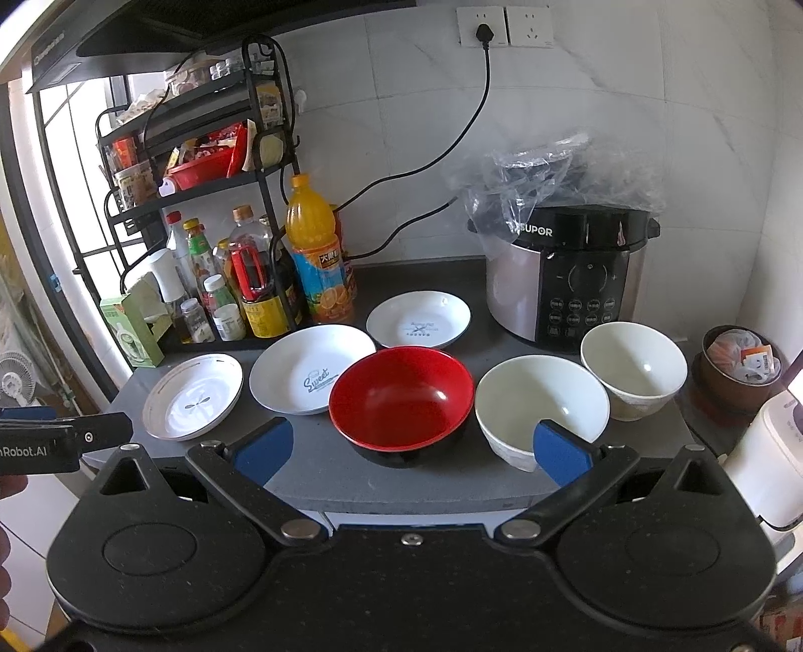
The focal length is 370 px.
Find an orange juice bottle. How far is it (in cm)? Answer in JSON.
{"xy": [310, 218], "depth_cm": 57.5}
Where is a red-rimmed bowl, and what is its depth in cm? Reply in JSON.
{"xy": [400, 403], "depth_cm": 50.4}
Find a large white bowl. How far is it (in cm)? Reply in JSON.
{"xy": [640, 365], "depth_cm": 48.3}
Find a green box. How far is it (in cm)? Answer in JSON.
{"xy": [138, 336], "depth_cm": 63.2}
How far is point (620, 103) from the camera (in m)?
0.562
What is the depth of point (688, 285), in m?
0.799
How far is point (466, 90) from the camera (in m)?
0.587
